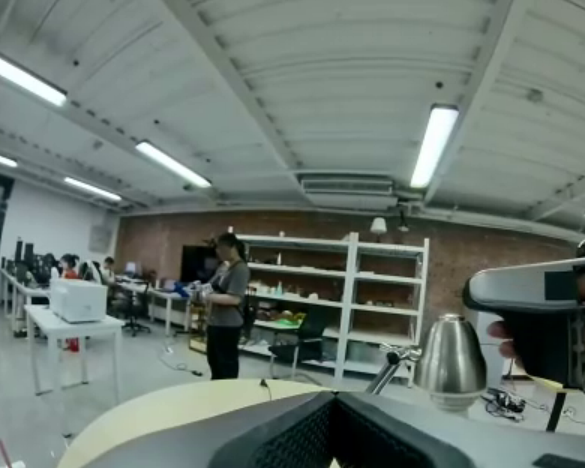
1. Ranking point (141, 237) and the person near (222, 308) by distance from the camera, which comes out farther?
point (141, 237)
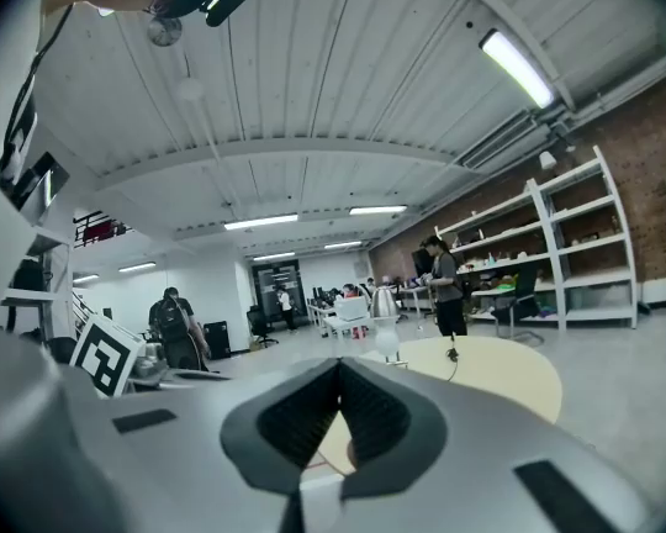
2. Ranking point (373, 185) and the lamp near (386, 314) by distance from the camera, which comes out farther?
point (373, 185)
